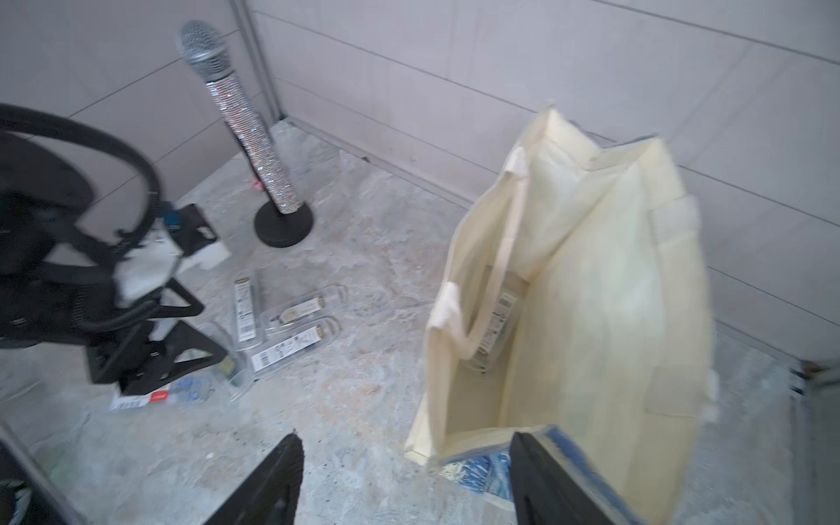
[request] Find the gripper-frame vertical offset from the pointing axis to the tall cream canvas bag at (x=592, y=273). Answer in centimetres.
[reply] It's 6.0 cm down in the gripper's frame.
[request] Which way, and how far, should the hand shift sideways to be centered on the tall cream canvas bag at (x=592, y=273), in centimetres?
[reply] Around 21.1 cm to the right.
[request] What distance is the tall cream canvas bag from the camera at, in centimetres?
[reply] About 34.0 cm.
